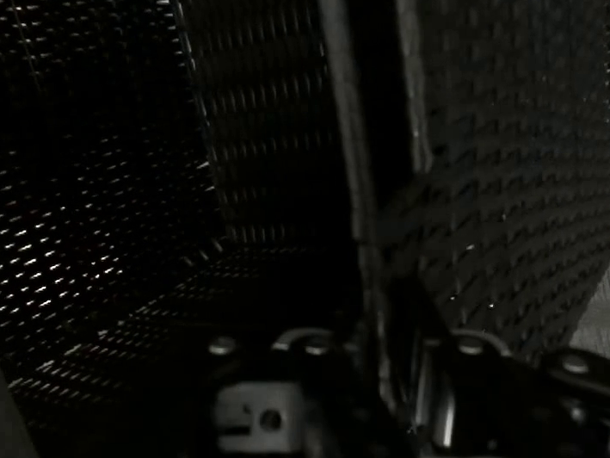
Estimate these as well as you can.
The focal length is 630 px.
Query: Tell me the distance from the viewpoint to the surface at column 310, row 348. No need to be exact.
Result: Estimated at 0.12 metres.
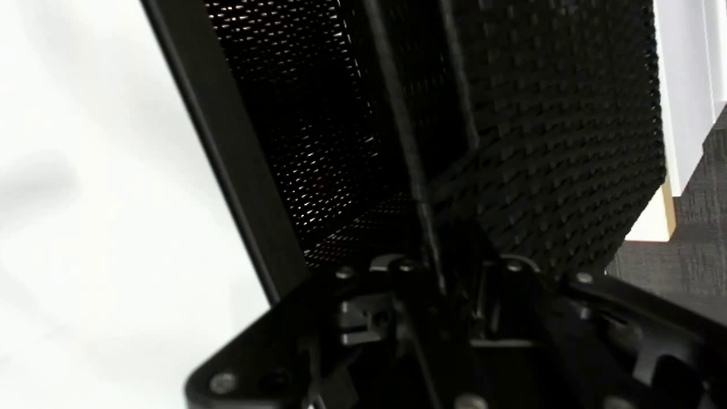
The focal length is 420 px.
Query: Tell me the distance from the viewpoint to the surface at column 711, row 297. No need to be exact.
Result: Estimated at 1.18 metres.
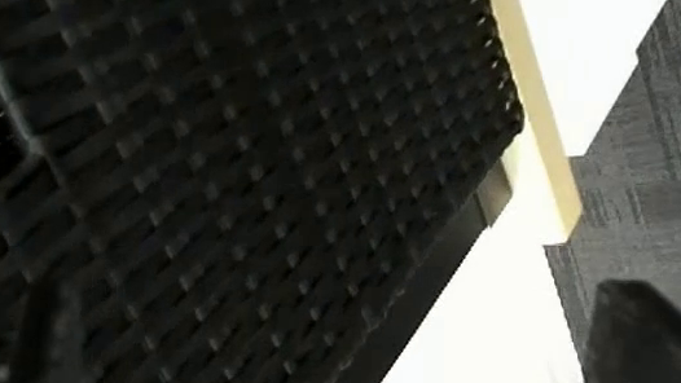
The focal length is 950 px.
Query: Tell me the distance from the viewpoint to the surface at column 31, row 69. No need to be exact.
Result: Estimated at 0.22 metres.
